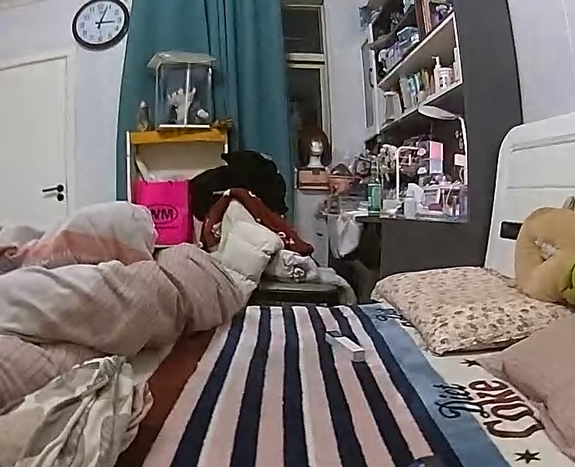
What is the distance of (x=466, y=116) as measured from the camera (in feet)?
5.37

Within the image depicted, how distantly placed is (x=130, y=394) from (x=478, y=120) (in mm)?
1555

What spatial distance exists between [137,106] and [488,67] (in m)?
2.21

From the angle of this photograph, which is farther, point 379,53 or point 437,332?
point 379,53

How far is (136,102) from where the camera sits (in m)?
3.00

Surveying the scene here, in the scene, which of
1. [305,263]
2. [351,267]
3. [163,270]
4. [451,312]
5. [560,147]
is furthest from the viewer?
[351,267]

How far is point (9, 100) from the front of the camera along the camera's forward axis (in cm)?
305.9

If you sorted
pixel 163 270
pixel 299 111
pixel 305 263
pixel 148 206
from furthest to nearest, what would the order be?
1. pixel 299 111
2. pixel 148 206
3. pixel 305 263
4. pixel 163 270

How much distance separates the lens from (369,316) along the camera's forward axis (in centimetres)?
132.4

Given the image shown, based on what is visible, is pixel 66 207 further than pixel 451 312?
Yes

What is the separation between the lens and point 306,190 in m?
3.25

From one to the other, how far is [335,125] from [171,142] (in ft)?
3.67

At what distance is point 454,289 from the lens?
134.4 centimetres

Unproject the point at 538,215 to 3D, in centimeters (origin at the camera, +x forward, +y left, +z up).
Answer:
(120.2, -70.6, 7.9)

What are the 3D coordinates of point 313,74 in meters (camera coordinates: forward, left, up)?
(3.290, -0.215, 1.142)

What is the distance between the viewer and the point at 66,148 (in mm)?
3112

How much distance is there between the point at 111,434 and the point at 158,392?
0.31 metres

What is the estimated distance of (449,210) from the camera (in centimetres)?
188.3

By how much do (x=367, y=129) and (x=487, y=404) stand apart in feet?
8.95

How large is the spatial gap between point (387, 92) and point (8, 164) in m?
2.66

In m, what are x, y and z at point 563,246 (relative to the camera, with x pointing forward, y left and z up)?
(1.067, -0.707, 0.000)

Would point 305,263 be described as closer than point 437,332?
No

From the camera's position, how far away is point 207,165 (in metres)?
3.03
